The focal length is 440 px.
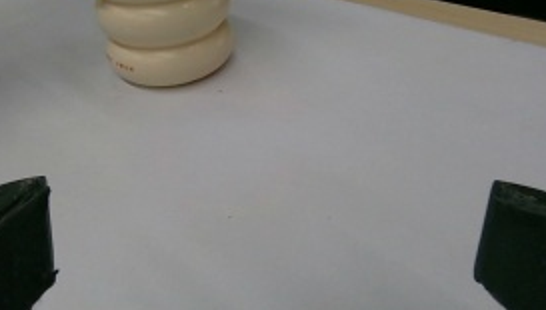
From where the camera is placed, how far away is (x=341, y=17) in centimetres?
41.5

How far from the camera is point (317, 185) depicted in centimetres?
24.9

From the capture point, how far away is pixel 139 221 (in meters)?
0.229

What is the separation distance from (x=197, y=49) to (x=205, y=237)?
0.153m

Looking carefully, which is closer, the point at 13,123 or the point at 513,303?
the point at 513,303

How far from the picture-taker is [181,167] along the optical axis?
0.261 m

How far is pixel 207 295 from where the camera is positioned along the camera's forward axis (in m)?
0.196

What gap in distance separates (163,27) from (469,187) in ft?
0.698

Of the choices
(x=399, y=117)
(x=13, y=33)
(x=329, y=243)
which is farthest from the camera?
(x=13, y=33)

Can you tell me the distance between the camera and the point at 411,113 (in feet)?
0.982

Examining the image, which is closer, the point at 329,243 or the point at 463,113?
the point at 329,243

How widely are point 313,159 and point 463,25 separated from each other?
0.263 meters

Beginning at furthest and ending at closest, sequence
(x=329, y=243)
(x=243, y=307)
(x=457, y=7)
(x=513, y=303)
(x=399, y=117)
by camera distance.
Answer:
(x=457, y=7) → (x=399, y=117) → (x=329, y=243) → (x=243, y=307) → (x=513, y=303)

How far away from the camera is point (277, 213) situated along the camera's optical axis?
9.18 inches

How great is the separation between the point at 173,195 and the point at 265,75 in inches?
5.46

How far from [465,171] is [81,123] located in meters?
0.249

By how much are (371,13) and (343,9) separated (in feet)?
0.087

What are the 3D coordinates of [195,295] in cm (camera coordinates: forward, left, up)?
(19.6, 3.6, -6.4)

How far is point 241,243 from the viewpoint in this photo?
218 millimetres

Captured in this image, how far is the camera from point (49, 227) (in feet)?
0.261

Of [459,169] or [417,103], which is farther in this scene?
[417,103]

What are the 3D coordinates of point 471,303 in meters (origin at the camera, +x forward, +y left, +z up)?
(0.195, -0.083, -0.063)

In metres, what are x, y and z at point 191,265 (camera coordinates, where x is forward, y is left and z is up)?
(0.208, 0.040, -0.054)
